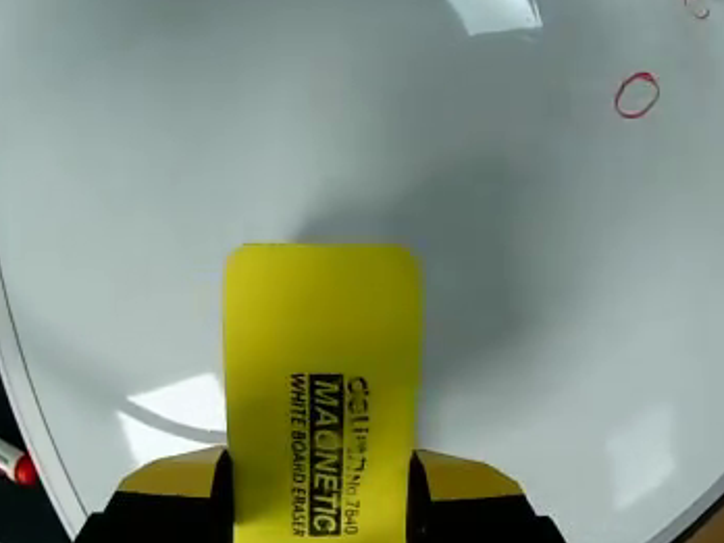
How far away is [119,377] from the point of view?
158mm

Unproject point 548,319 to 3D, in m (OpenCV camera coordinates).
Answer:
(0.083, 0.021, 0.182)

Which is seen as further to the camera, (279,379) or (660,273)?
(660,273)

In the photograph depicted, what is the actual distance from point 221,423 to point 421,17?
0.666 feet

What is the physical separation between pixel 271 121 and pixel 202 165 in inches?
1.33

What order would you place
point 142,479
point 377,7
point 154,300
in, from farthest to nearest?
point 377,7 → point 154,300 → point 142,479

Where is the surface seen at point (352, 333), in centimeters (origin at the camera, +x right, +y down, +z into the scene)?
(-0.2, 1.4, 9.5)

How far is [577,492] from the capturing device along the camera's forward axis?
180 mm

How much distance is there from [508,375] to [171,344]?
0.141m

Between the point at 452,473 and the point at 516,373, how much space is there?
102 mm

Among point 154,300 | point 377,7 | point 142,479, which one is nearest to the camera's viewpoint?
point 142,479

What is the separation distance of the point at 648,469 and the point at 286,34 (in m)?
0.290

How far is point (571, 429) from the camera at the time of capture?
0.594ft

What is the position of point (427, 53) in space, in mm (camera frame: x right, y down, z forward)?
(32, -100, 183)

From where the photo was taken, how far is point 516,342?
18.0 cm

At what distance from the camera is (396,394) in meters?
0.095

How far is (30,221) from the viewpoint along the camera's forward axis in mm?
156

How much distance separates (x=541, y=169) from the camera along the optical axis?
0.186 meters

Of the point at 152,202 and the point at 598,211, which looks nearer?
the point at 152,202

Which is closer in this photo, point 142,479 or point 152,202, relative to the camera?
point 142,479

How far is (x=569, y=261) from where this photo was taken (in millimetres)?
185

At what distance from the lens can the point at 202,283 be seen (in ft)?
0.541
